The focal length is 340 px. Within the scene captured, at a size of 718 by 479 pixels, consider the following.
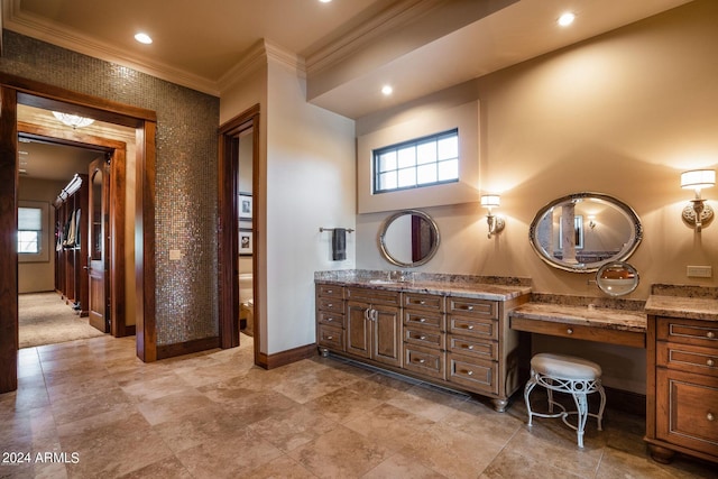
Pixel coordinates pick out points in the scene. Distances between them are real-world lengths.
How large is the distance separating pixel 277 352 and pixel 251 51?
10.5 feet

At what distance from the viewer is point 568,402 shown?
2.78m

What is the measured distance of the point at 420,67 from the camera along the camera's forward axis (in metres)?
3.23

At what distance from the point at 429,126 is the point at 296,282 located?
2.28 meters

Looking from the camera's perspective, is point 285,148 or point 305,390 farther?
point 285,148

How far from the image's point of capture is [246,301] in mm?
5426

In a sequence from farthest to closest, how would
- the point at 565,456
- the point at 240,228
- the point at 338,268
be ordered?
the point at 240,228 > the point at 338,268 > the point at 565,456

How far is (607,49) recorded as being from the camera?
108 inches

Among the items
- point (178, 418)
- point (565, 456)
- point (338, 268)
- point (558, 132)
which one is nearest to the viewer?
point (565, 456)

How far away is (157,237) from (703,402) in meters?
4.74

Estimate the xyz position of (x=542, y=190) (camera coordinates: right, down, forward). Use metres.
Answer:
(1.65, -0.45, 3.08)

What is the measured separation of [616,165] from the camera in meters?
2.71

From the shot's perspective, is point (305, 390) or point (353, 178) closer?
point (305, 390)

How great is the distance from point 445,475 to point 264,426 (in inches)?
49.5

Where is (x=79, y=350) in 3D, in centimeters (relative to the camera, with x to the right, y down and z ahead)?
(-344, 136, 419)

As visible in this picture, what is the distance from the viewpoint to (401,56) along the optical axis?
120 inches

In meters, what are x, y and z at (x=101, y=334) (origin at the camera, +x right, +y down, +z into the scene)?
(-3.76, 1.39, 4.99)

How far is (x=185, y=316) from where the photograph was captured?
407cm

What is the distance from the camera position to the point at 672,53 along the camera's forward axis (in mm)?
2488

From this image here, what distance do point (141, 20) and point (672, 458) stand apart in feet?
16.9

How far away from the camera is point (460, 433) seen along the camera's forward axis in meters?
2.31

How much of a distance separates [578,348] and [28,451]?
3.97 m

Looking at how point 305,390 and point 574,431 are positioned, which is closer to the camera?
point 574,431
